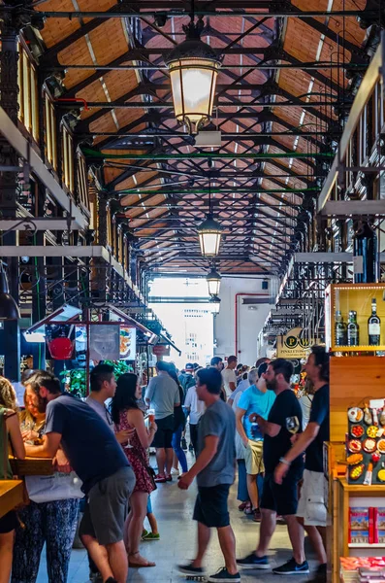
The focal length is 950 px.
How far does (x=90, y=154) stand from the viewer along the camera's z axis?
1762 centimetres

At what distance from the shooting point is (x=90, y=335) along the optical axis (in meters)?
11.1

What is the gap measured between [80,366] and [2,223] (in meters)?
5.04

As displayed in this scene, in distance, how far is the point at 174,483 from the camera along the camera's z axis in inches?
522

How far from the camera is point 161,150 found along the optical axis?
63.1ft

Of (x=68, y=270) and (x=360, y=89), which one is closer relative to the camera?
(x=360, y=89)

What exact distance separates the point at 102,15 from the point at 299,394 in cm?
588

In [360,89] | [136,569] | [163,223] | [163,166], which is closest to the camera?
[360,89]

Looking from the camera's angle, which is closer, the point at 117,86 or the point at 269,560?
the point at 269,560

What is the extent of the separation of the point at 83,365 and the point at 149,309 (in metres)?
7.61

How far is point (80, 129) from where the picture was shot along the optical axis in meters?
16.4

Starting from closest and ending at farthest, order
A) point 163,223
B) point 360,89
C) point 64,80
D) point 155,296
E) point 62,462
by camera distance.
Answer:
point 360,89 < point 62,462 < point 64,80 < point 163,223 < point 155,296

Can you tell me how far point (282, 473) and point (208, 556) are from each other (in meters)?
1.35

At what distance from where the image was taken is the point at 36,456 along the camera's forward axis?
21.1ft

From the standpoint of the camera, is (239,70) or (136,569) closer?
(136,569)

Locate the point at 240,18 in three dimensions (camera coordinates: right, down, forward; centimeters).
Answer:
(71, -405, 1418)

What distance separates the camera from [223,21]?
14.6m

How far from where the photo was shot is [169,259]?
3322 centimetres

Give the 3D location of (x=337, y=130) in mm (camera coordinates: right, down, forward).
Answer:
(2418, -2668, 15836)

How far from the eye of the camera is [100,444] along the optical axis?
20.5ft

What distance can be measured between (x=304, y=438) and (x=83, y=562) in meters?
2.26

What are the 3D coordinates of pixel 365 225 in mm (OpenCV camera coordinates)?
(1526, -579, 8422)

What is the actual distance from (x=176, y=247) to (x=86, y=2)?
2007cm
